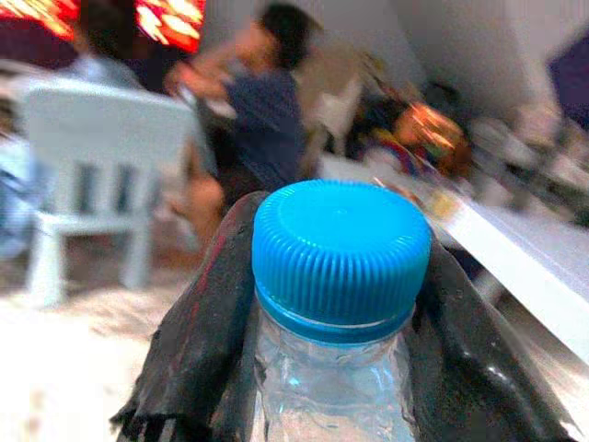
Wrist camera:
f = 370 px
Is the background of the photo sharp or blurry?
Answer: The background is blurry.
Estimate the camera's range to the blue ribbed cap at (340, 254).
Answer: approx. 5.7 centimetres
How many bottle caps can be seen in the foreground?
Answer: One
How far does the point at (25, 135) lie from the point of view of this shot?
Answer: approx. 80.6 centimetres
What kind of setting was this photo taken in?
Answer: A cluttered indoor room
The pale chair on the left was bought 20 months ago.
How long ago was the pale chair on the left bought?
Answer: 20 months ago
